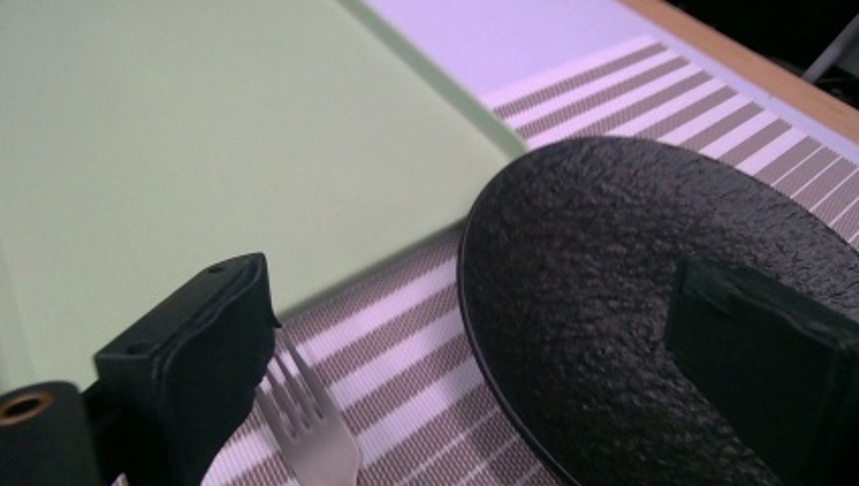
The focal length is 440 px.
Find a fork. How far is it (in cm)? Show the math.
Location: (315, 438)
Edges: (277, 439), (334, 406)
Size in pixels = √((334 - 277)² + (439 - 406)²) = 66 px
Physical size ≈ 2.4 cm
Depth = focal length × physical size / size in pixels = 440 × 2.4 / 66 = 16.0 cm
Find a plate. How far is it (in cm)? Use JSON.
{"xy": [604, 207], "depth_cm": 23.8}
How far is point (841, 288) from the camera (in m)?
0.213
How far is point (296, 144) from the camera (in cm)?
25.4
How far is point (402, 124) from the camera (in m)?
0.274
